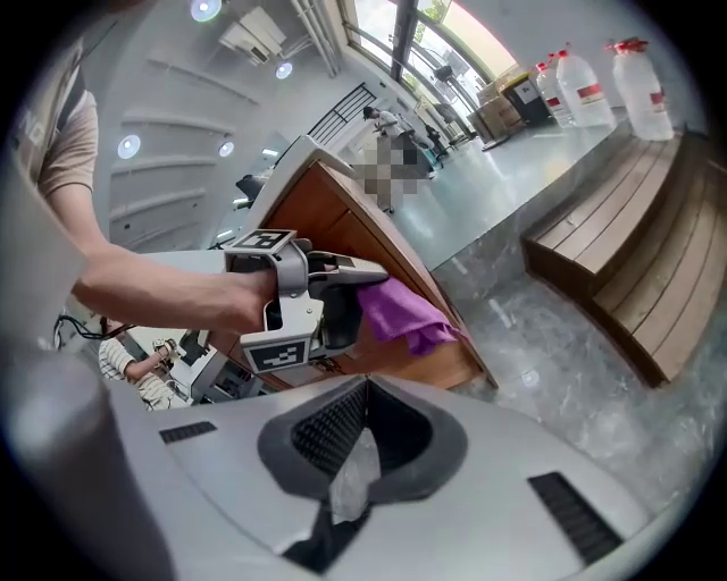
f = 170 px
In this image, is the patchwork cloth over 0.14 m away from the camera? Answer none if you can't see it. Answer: none
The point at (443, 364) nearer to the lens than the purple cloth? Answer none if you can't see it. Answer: No.
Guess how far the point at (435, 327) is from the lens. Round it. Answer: About 0.21 m.
